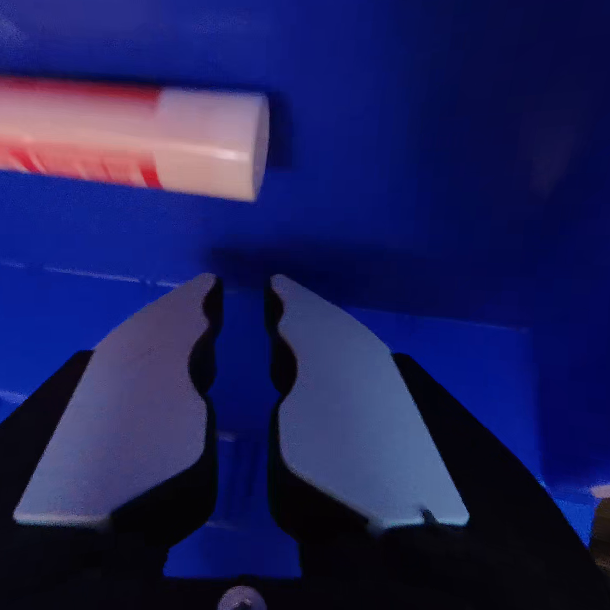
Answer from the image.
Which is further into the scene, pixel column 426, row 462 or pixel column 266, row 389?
pixel column 266, row 389

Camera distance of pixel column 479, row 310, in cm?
15.0

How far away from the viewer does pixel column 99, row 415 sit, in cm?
7.5

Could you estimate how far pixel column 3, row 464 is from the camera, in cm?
6.4

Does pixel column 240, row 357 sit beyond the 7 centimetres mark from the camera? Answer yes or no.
yes

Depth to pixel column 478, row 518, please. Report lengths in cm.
6.8

